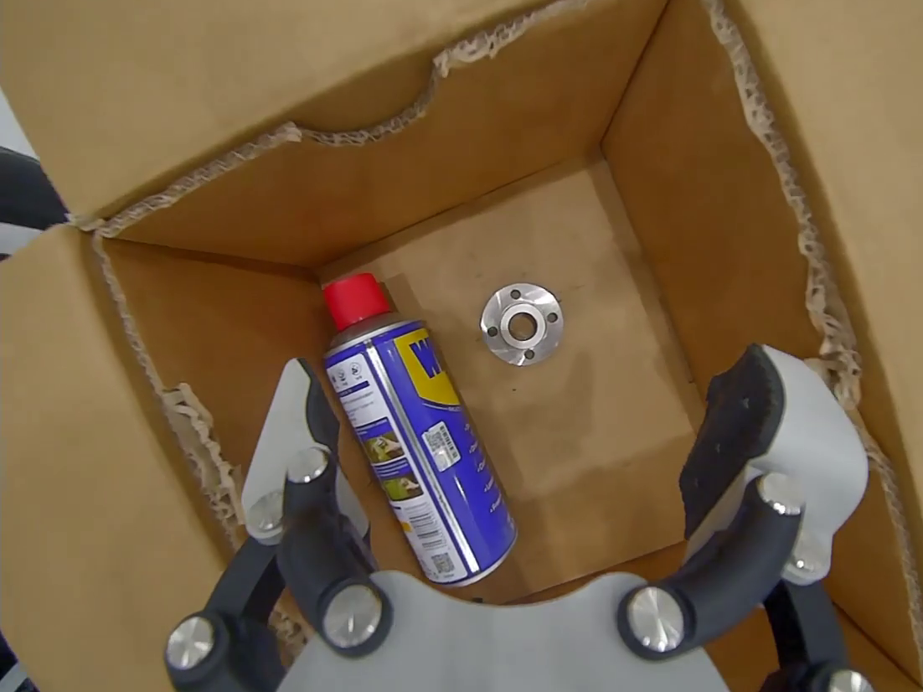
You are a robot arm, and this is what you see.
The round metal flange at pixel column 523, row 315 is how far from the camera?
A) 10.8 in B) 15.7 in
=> A)
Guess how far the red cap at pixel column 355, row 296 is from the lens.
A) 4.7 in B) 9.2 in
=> B)
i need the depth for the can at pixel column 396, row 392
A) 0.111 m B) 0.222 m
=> B)
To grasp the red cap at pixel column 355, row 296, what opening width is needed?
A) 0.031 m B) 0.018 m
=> A)
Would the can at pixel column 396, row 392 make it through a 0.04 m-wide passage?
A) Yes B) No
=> B)
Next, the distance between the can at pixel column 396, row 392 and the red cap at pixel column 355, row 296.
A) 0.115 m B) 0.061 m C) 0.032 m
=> B)
